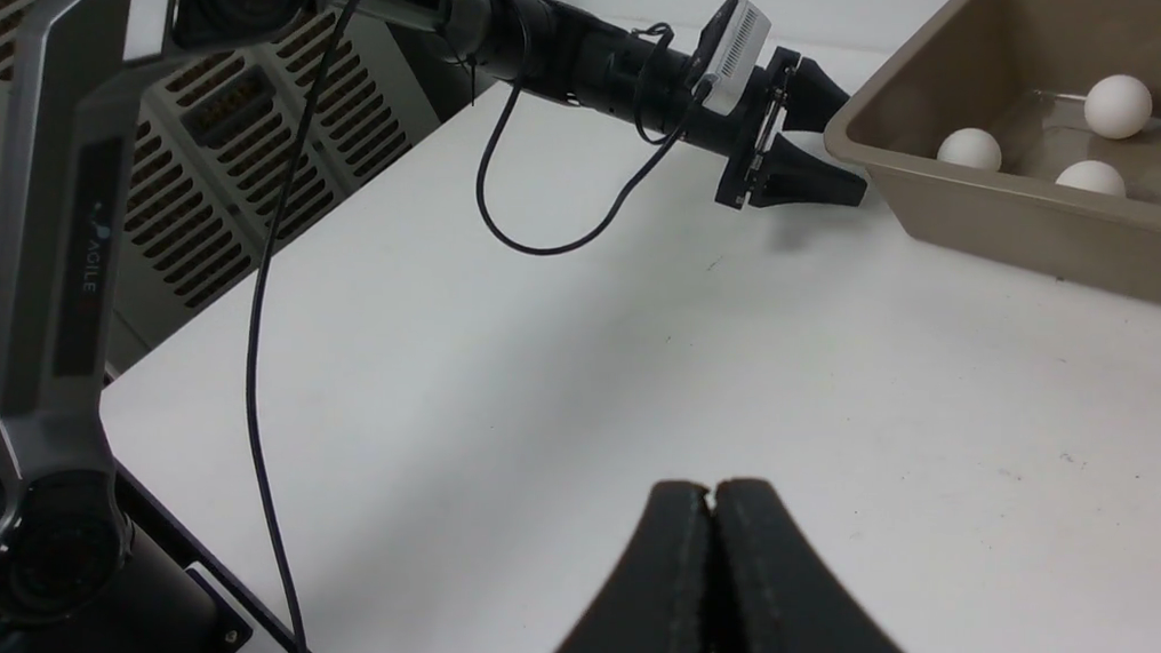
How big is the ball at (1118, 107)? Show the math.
Real span ≈ 3.9 cm
Edge pixels: (1118, 76), (1118, 138)
Span in the image = 138 - 76 = 62 px
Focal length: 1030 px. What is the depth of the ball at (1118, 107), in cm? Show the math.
Distance = focal length · real span / span in the image = 1030 · 3.9 / 62 = 64.8 cm
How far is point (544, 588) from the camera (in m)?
0.563
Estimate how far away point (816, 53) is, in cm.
88.5
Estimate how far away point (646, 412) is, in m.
0.637
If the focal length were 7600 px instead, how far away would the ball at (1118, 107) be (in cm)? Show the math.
Distance = focal length · real span / span in the image = 7600 · 3.9 / 62 = 478.1 cm
